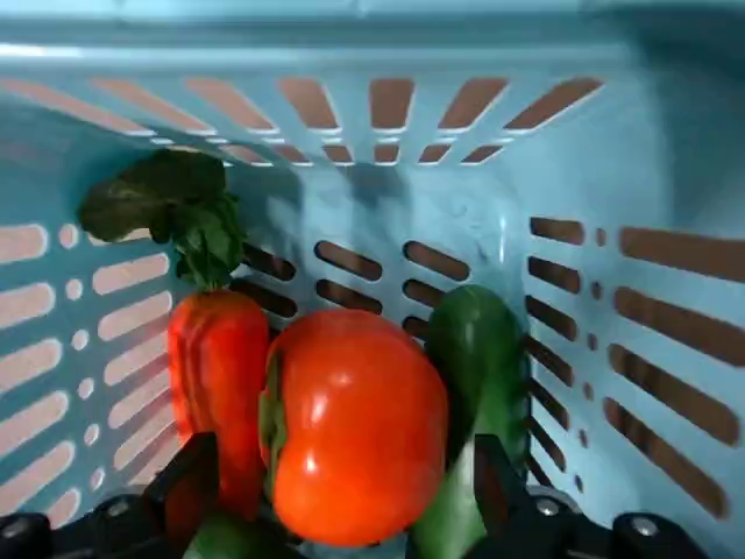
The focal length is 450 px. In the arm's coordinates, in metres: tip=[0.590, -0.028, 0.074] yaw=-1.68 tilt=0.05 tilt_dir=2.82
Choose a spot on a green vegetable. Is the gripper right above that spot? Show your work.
Green vegetable: at (475, 409)
Going straight down, the gripper lands at: (349, 439)
Error right in the image ≈ 0.049 m
Error up in the image ≈ -0.003 m
Image right, in the arm's axes = (cos(yaw), sin(yaw)) = (cos(-1.68), sin(-1.68)) = (-0.109, -0.994)
Image up, in the arm's axes = (-sin(yaw), cos(yaw)) = (0.994, -0.109)
Move = error right * image right + error up * image up = 0.049 * (-0.109, -0.994) + (-0.003) * (0.994, -0.109) = (-0.008, -0.048) m
Target = tip + move = (0.590, -0.028) + (-0.008, -0.048) = (0.582, -0.076) m
Distance to move = sqrt((-0.008)^2 + (-0.048)^2) = 0.049 m
Lined up (within 0.02 m)? 0.049 >= 0.02, so no
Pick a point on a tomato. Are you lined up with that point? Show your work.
Tomato: at (357, 426)
Going straight down, the gripper lands at: (349, 439)
Error right in the image ≈ 0.003 m
Error up in the image ≈ 0.008 m
Image right, in the arm's axes = (cos(yaw), sin(yaw)) = (cos(-1.68), sin(-1.68)) = (-0.109, -0.994)
Image up, in the arm's axes = (-sin(yaw), cos(yaw)) = (0.994, -0.109)
Move = error right * image right + error up * image up = 0.003 * (-0.109, -0.994) + 0.008 * (0.994, -0.109) = (0.008, -0.004) m
Target = tip + move = (0.590, -0.028) + (0.008, -0.004) = (0.598, -0.032) m
Distance to move = sqrt(0.008^2 + (-0.004)^2) = 0.009 m
Lined up (within 0.02 m)? 0.009 < 0.02, so yes
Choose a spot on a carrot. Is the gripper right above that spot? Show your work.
Carrot: at (218, 391)
Going straight down, the gripper lands at: (349, 439)
Error right in the image ≈ -0.054 m
Error up in the image ≈ 0.007 m
Image right, in the arm's axes = (cos(yaw), sin(yaw)) = (cos(-1.68), sin(-1.68)) = (-0.109, -0.994)
Image up, in the arm's axes = (-sin(yaw), cos(yaw)) = (0.994, -0.109)
Move = error right * image right + error up * image up = -0.054 * (-0.109, -0.994) + 0.007 * (0.994, -0.109) = (0.013, 0.053) m
Target = tip + move = (0.590, -0.028) + (0.013, 0.053) = (0.603, 0.025) m
Distance to move = sqrt(0.013^2 + 0.053^2) = 0.055 m
Lined up (within 0.02 m)? 0.055 >= 0.02, so no
